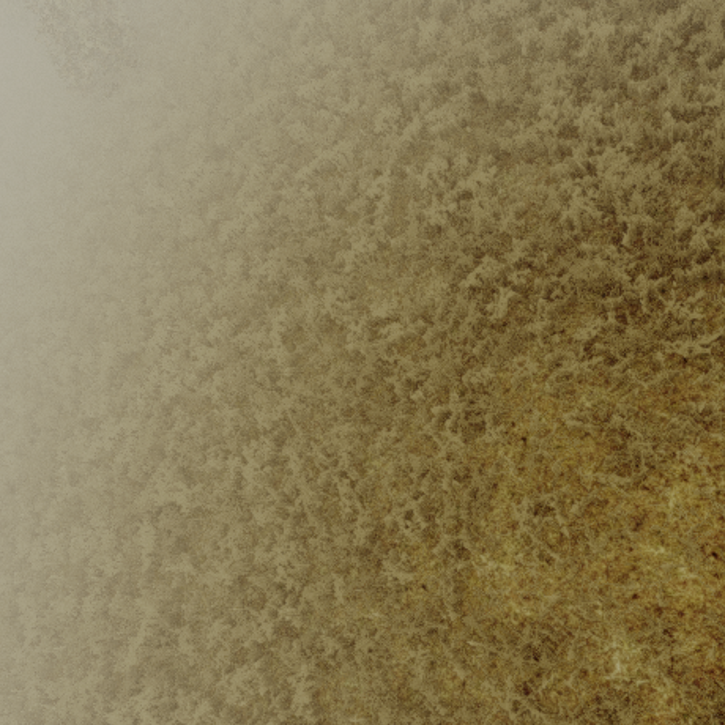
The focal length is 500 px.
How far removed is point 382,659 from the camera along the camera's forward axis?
6.43 metres

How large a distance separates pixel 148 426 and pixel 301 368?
3813 millimetres

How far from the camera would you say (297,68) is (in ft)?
40.9

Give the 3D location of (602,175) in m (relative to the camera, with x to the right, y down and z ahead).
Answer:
(3.40, -2.60, 7.28)

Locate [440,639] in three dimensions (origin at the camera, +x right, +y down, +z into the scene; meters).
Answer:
(1.02, 3.62, 6.33)

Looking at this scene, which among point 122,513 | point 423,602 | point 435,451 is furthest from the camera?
point 122,513

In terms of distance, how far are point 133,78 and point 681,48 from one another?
15.4m

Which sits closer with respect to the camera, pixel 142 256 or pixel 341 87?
pixel 341 87

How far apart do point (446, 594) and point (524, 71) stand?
829cm

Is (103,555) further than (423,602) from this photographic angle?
Yes

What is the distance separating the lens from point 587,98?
27.6 ft

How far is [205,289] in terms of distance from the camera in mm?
11653

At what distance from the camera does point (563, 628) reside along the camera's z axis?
5894 millimetres

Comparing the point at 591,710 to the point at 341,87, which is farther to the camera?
the point at 341,87

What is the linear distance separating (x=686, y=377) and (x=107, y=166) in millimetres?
15864

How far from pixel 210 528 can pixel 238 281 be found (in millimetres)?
5092

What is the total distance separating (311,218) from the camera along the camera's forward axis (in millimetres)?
10142

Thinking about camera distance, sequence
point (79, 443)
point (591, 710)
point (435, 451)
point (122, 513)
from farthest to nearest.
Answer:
point (79, 443)
point (122, 513)
point (435, 451)
point (591, 710)

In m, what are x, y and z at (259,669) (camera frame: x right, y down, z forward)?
(-1.58, 4.73, 7.47)

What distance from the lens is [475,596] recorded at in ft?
21.3

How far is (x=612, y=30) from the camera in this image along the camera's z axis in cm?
793

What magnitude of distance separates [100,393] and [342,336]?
6.32 m

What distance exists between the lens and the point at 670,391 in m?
6.14
